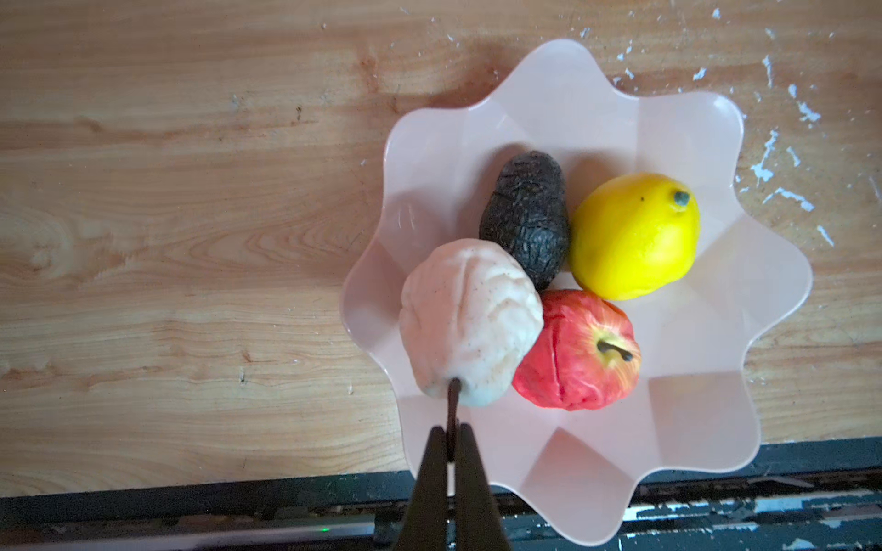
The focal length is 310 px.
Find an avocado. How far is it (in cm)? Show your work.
Position in the image: (525, 222)
Edges: (489, 199), (568, 233)
Size in the image = sqrt((568 - 489)**2 + (233 - 199)**2) = 86 px
Real size ~ 4.9 cm
Depth = focal length * real size / size in the image = 310 * 4.9 / 86 = 17.7 cm
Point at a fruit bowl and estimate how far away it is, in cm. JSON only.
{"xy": [574, 460], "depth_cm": 19.5}
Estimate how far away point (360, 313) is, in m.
0.17
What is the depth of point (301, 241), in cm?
23.5
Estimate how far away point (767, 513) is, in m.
0.24
